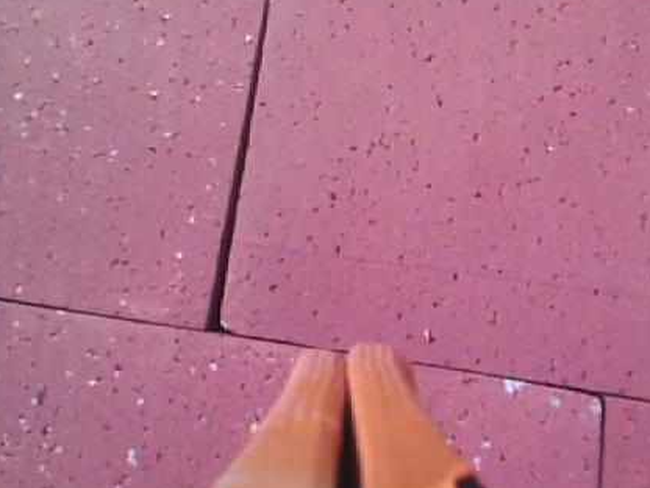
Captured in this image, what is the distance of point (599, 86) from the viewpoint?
0.221 meters

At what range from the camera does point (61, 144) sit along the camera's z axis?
24.2 cm

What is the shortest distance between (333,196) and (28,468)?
0.119 m

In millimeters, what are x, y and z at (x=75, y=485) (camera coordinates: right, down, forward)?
(-72, 69, 231)

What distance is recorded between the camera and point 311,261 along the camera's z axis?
0.748 ft

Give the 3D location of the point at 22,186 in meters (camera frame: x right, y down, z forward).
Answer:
(-0.093, -0.018, 0.243)

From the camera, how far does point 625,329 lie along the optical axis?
0.705 ft

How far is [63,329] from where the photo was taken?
23.5 centimetres

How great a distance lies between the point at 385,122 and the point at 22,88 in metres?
0.115

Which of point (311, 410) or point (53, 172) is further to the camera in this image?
point (53, 172)

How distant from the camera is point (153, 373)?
230mm

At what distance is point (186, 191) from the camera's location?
235 mm

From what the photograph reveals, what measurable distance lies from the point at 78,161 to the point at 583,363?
6.36 inches

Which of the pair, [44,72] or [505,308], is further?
[44,72]

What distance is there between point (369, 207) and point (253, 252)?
0.037m

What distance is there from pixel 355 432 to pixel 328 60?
160 mm

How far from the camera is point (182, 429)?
0.228m

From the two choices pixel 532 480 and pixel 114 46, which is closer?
pixel 532 480

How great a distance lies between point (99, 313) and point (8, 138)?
6.3 centimetres

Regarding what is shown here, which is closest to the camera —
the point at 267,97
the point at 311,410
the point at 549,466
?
the point at 311,410

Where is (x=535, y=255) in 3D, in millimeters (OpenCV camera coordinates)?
(60, 3, 220)

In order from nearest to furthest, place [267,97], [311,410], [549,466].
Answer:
[311,410], [549,466], [267,97]

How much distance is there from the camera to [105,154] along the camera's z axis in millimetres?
240
